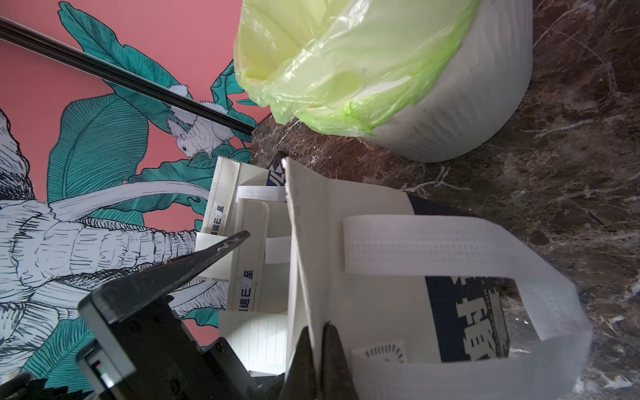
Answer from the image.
Measure how far the blue bag seen at (467, 319) and the spot at (84, 208) are from each other. Give it in metres. Digits only. 0.863
Measure how far the spot at (536, 136) and the spot at (173, 379) are from each other. Give it in metres. Digits only. 0.432
Measure how far the spot at (227, 22) and the spot at (365, 77) are from each other. Give it in metres. Digits only. 0.566
Measure how far the spot at (308, 318) and the spot at (177, 198) are from each other. Give it in metres. Digits only. 0.825
Need the camera-distance difference: the spot at (177, 198) minus the spot at (227, 22). Give it in metres. Digits only. 0.204
